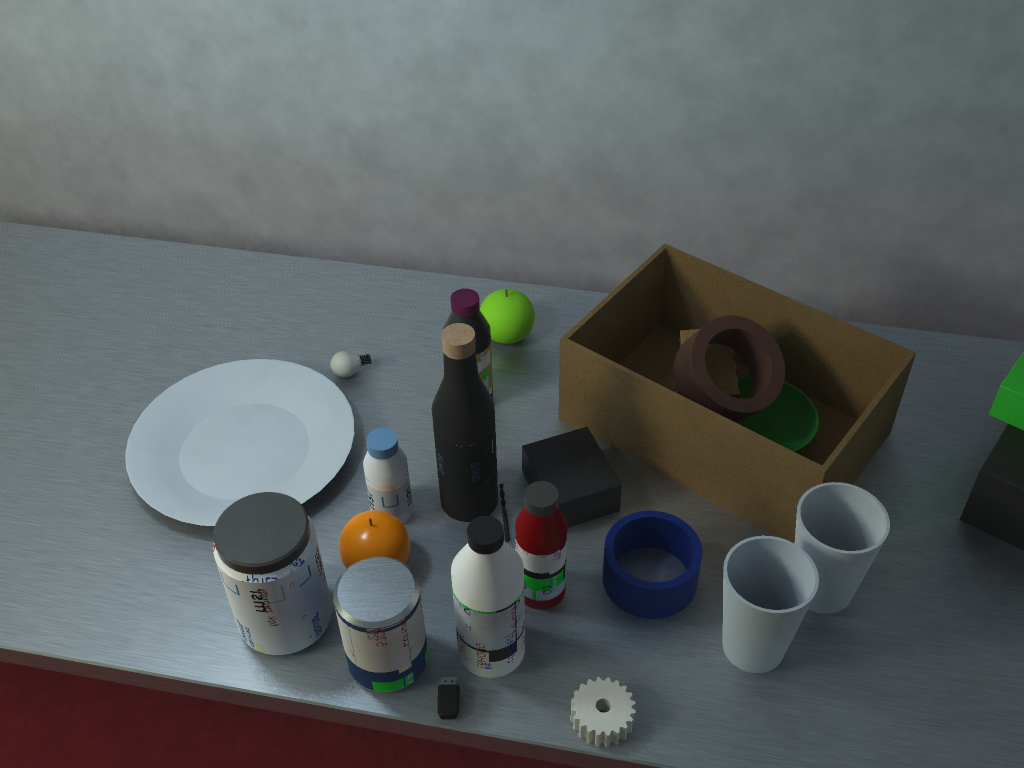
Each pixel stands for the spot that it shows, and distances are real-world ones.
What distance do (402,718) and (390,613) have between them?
0.381 ft

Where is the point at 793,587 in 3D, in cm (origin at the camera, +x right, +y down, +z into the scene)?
(25.0, 18.1, 101.2)

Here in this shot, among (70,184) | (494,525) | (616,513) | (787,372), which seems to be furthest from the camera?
(70,184)

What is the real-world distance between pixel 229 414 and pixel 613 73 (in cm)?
63.0

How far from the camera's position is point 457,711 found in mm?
1001

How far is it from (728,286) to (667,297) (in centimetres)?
9.1

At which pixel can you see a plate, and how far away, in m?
[238,438], 1.243 m

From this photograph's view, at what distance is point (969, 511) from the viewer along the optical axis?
1136 mm

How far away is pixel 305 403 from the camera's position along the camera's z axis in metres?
1.271

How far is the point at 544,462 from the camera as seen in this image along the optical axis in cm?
115.9

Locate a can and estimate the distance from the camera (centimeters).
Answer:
(381,623), 94.9 centimeters

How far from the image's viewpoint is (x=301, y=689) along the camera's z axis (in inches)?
40.48

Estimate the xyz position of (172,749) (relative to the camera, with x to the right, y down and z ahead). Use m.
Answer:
(-0.488, 0.526, 1.640)

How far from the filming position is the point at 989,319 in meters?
1.570

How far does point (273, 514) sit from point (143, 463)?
27.6 cm

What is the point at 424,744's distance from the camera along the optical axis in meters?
1.638

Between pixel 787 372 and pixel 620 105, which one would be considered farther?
pixel 620 105

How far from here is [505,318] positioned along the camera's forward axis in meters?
1.306

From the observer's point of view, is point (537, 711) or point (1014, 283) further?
point (1014, 283)
